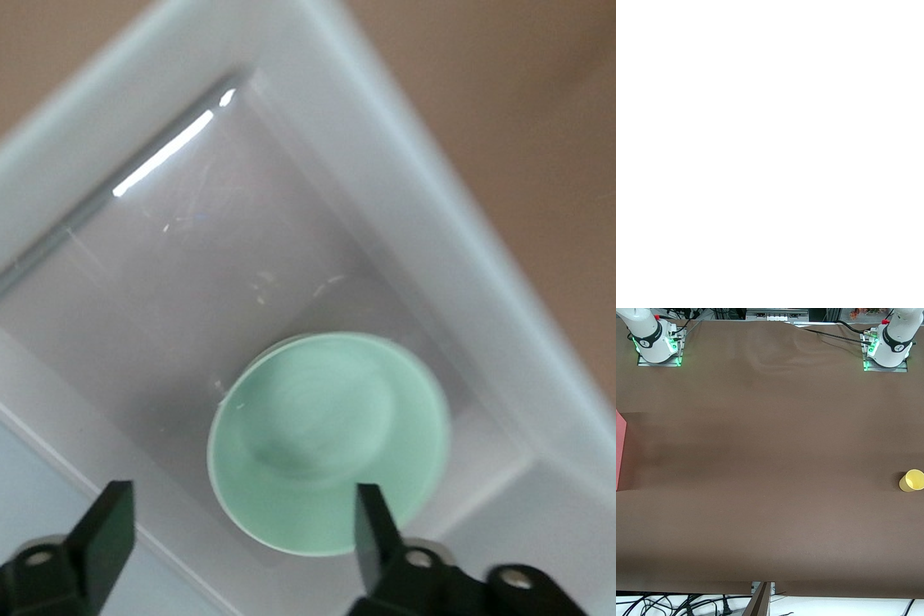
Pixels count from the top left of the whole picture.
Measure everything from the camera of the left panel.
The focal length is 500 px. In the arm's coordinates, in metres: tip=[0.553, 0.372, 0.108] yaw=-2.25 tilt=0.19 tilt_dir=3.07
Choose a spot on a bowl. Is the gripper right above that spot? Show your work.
Bowl: pixel (328, 438)
Spot straight below the gripper: (234, 381)
Offset right in the image ≈ 0.053 m
Offset up in the image ≈ -0.041 m
Image right, in the arm's axes = (cos(yaw), sin(yaw)) = (cos(-2.25), sin(-2.25)) = (-0.628, -0.778)
Image up, in the arm's axes = (-sin(yaw), cos(yaw)) = (0.778, -0.628)
Move = offset right × image right + offset up × image up = 0.053 × (-0.628, -0.778) + (-0.041) × (0.778, -0.628) = (-0.065, -0.015) m
Goal = tip + move = (0.553, 0.372) + (-0.065, -0.015) = (0.488, 0.357) m
Distance to move = √((-0.065)² + (-0.015)²) = 0.067 m
Lined up (within 0.02 m)? 0.067 ≥ 0.02, so no
